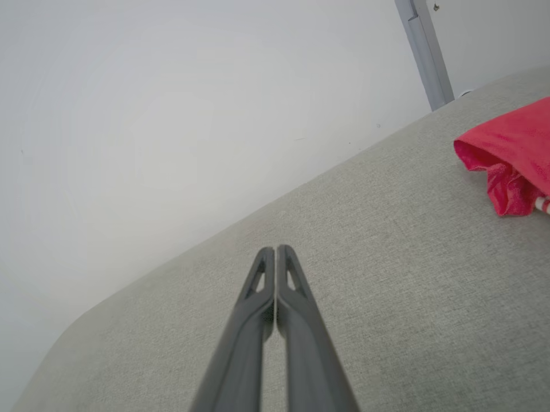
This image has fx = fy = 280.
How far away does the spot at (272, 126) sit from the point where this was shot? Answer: 21.7 in
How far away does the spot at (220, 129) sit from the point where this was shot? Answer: 21.4 in
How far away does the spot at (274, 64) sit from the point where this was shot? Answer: 20.0 in
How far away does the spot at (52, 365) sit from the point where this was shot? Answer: 21.1 in
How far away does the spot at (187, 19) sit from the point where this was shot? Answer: 18.0 in
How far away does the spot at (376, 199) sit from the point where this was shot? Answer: 12.1 in
